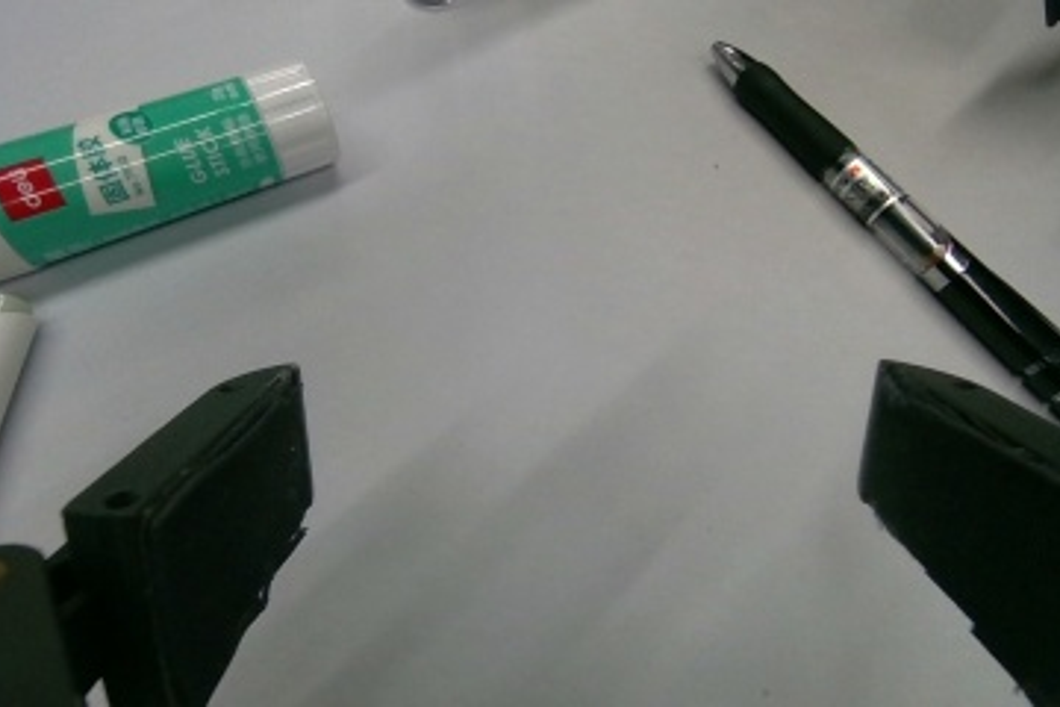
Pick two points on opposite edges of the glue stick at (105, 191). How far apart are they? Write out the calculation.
Physical size ≈ 2.4 cm
Opposite edges: (82, 122), (121, 236)
Apparent size = sqrt((121 - 82)^2 + (236 - 122)^2) = 120 px
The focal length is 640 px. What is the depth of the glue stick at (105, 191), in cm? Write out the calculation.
Depth = focal length * physical size / apparent size = 640 * 2.4 / 120 = 12.8 cm
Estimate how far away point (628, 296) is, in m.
0.155
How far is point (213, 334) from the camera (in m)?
0.142
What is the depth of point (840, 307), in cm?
15.8
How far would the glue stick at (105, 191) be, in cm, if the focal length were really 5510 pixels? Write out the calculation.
Depth = focal length * physical size / apparent size = 5510 * 2.4 / 120 = 110.2 cm
